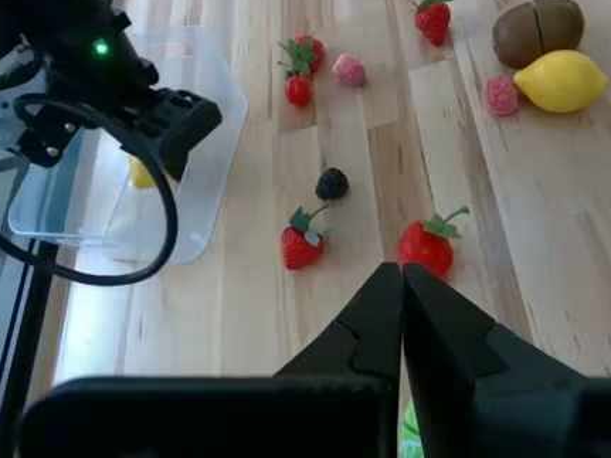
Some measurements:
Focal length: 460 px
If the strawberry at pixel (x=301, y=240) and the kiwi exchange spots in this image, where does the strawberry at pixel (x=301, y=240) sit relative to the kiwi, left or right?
Right.
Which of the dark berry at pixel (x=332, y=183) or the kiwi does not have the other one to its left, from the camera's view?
The dark berry.
